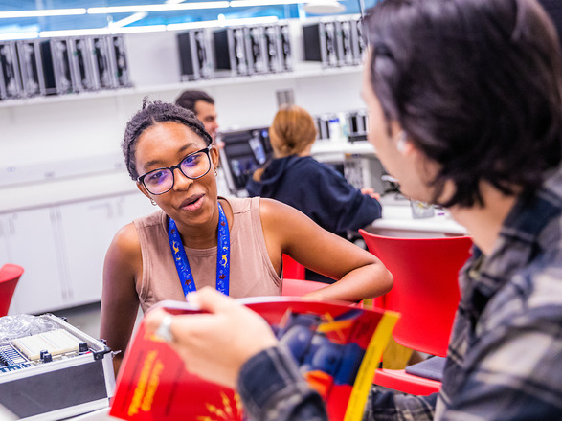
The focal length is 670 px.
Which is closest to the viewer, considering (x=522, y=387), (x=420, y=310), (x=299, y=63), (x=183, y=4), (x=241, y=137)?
(x=522, y=387)

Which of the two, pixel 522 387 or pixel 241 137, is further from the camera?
pixel 241 137

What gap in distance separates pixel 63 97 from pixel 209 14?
1447mm

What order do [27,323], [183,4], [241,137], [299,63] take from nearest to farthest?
[27,323] < [241,137] < [183,4] < [299,63]

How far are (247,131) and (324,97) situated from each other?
2.59 meters

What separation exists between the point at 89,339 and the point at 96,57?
4.30 meters

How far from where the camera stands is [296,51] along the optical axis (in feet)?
21.2

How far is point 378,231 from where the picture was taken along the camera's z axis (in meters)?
3.43

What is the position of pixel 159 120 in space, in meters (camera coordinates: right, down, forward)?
(-0.29, -0.22, 1.60)

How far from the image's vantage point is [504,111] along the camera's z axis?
2.13ft

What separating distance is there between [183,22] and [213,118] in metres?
1.87

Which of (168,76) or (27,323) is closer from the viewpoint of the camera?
(27,323)

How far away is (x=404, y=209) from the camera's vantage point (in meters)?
3.66

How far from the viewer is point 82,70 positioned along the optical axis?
203 inches

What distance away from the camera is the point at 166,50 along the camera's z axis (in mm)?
5914

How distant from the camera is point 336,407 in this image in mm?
876

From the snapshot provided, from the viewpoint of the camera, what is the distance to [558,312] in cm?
60

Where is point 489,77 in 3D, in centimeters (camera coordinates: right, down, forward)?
(20, -13, 64)

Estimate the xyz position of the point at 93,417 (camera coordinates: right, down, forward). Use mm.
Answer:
(-287, 317, 1012)

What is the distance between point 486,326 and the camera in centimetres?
66

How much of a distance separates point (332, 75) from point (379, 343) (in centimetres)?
610

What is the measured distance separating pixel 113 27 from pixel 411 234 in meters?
3.23

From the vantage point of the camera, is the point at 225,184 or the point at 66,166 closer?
the point at 225,184
